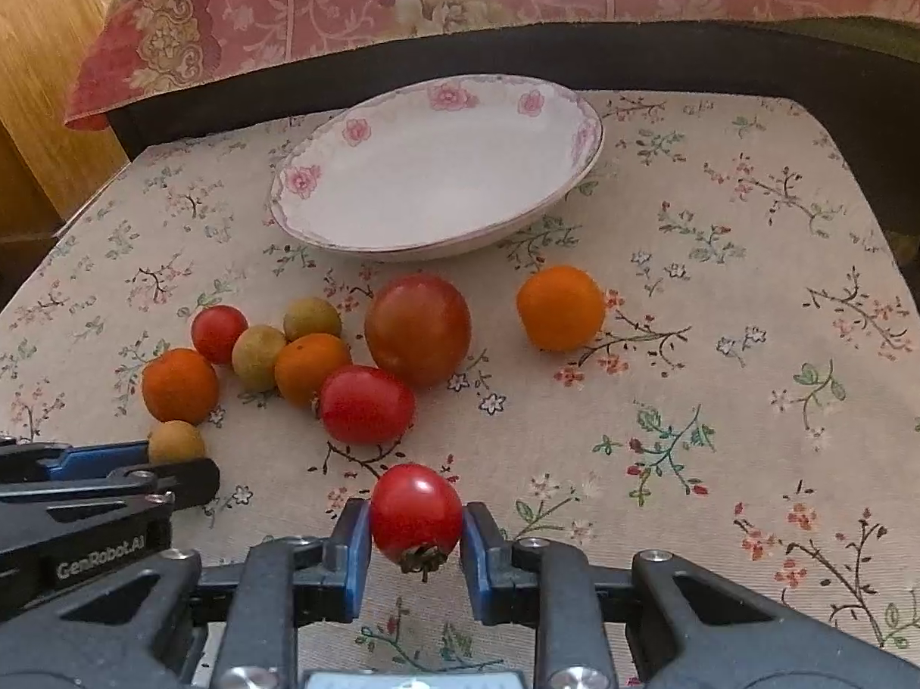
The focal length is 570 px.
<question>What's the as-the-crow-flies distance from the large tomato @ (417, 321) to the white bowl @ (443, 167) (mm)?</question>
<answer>152</answer>
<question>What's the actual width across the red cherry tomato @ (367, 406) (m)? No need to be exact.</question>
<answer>0.03</answer>
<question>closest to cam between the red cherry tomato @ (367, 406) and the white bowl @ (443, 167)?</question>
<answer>red cherry tomato</answer>
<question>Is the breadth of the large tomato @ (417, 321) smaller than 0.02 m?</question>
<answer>No</answer>
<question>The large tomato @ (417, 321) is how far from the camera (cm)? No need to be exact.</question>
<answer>20</answer>
